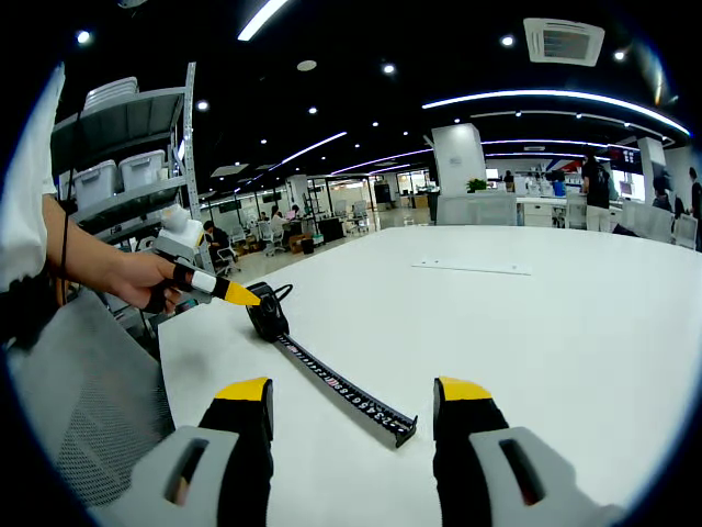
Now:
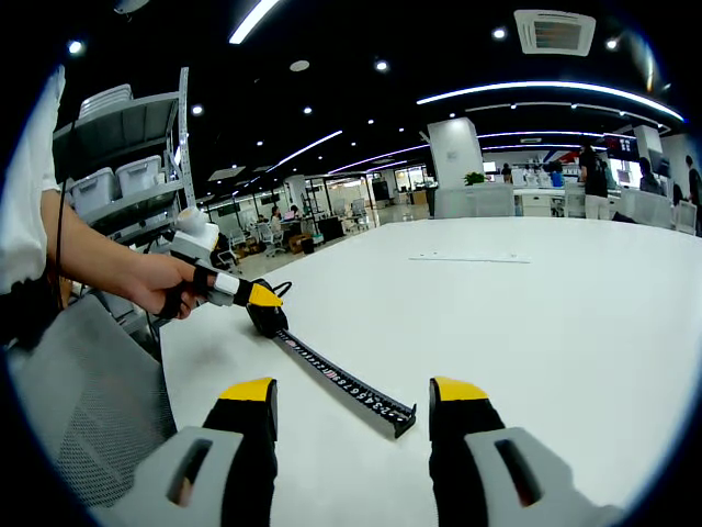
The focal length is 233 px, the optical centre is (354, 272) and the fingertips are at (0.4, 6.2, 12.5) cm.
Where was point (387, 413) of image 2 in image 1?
[389, 423]
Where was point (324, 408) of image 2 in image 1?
[324, 416]
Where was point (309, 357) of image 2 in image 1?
[311, 364]
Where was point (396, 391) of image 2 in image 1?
[397, 401]
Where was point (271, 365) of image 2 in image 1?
[271, 368]
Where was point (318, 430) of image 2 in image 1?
[319, 438]
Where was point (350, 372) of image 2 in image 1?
[352, 381]
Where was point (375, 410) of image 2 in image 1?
[377, 420]
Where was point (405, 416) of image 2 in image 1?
[406, 426]
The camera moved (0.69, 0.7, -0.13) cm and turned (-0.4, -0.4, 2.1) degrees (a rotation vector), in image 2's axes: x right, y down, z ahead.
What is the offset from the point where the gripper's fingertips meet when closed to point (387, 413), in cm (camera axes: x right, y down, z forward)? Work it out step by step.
Same point in image 1: (389, 423)
Lens distortion: too large to triangulate
Estimated depth ≈ 15.9 cm
Right of the camera ≈ 2.7 cm
Down from the camera ≈ 11.2 cm
From the fingertips = (right, down, depth) - fingertips = (2.7, 11.2, 15.9) - (0.4, 6.2, 12.5) = (2.3, 5.0, 3.4) cm
Would the fingertips close on that exact spot? no
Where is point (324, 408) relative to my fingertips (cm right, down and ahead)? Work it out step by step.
Same point in image 1: (324, 416)
Lens distortion: too large to triangulate
Estimated depth ≈ 19.1 cm
Right of the camera ≈ -2.8 cm
Down from the camera ≈ 12.9 cm
From the fingertips = (right, down, depth) - fingertips = (-2.8, 12.9, 19.1) - (0.4, 6.2, 12.5) = (-3.2, 6.7, 6.6) cm
Would the fingertips close on that exact spot? no
